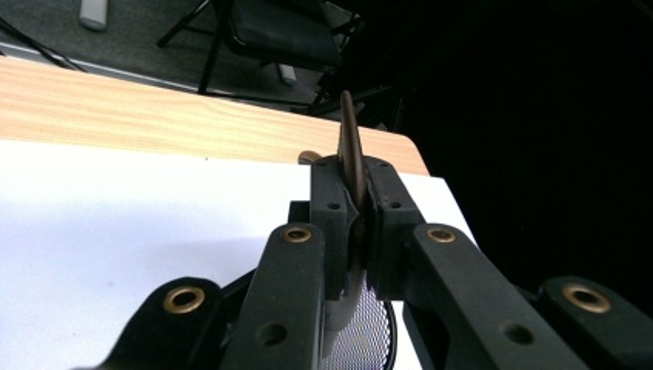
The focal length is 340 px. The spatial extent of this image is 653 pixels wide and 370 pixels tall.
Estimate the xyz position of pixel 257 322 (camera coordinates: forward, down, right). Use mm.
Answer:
(52, 22, -11)

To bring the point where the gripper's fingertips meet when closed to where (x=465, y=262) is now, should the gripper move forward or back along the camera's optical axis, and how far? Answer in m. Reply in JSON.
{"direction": "back", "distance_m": 0.045}

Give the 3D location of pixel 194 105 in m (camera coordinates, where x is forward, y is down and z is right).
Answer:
(0.371, -0.089, -0.147)

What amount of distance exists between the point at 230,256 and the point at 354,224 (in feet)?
0.703

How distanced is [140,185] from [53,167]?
58mm

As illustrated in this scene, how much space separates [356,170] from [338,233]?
0.024 meters

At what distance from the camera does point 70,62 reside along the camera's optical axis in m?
0.980

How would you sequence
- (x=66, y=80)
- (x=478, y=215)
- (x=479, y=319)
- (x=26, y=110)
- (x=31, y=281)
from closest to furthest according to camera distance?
(x=479, y=319) < (x=31, y=281) < (x=26, y=110) < (x=66, y=80) < (x=478, y=215)

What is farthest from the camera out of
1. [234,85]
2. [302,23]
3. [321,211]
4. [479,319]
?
[234,85]

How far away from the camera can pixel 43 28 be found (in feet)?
3.314

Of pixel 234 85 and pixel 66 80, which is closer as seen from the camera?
pixel 66 80

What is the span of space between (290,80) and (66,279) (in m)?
1.391

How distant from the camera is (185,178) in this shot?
0.973 ft

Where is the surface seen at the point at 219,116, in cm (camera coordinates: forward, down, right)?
(38.3, -7.9, -12.3)

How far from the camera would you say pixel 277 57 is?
3.148 feet

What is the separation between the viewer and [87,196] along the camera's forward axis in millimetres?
244

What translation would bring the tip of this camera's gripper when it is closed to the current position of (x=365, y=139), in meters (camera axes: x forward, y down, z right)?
(0.417, -0.074, 0.052)

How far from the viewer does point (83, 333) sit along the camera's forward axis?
0.671ft

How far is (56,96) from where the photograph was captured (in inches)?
11.38

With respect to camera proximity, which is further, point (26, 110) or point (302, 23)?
point (302, 23)

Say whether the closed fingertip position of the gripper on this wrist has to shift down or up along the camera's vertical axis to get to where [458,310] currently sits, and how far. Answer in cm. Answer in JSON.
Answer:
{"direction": "down", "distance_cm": 1.9}

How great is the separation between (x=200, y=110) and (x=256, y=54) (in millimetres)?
616

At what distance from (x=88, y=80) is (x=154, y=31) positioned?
3.737ft

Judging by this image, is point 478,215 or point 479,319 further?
point 478,215

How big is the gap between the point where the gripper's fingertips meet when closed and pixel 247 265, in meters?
0.204

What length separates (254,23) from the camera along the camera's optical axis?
890 millimetres

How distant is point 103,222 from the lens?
9.50 inches
